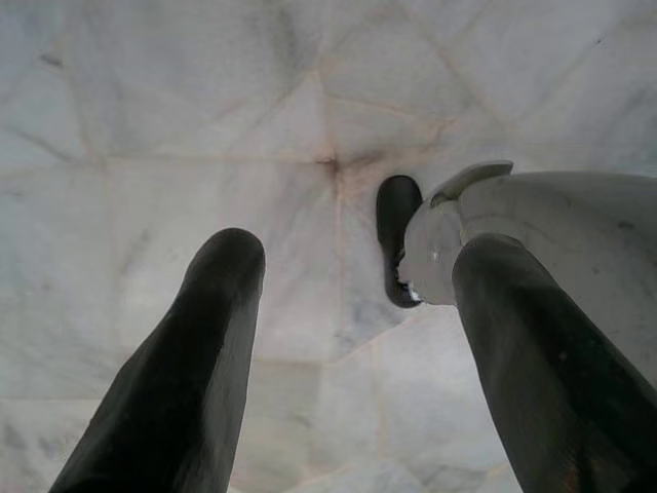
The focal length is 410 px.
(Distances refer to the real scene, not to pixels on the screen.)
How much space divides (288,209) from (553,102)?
0.40m

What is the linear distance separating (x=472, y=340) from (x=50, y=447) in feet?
2.76

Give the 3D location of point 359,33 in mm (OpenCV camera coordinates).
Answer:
(42, -291, 559)

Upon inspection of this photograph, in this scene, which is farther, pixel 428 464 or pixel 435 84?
pixel 428 464

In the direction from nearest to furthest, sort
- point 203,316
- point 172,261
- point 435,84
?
point 203,316, point 435,84, point 172,261

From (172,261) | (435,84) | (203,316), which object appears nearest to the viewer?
(203,316)

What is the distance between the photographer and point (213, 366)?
0.06 m

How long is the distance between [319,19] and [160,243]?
0.40 metres

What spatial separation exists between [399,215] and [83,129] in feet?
1.57

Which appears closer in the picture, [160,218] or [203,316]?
[203,316]

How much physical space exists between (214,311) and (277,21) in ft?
1.93

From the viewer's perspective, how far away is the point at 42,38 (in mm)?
587

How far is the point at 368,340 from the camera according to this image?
62.9 cm

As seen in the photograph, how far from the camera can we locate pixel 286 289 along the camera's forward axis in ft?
2.05

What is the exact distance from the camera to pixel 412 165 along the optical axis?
587 millimetres

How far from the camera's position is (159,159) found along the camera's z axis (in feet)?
1.99

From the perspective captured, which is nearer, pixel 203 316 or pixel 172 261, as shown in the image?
pixel 203 316

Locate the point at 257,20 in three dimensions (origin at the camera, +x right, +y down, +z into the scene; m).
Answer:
(-0.099, -0.312, 0.565)

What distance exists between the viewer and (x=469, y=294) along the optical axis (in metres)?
0.10

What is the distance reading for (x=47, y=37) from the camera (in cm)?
58.6

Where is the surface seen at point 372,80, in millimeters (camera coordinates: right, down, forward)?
(60, -230, 570)

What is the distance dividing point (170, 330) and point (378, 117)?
556 mm

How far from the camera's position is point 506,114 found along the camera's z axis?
1.870 feet
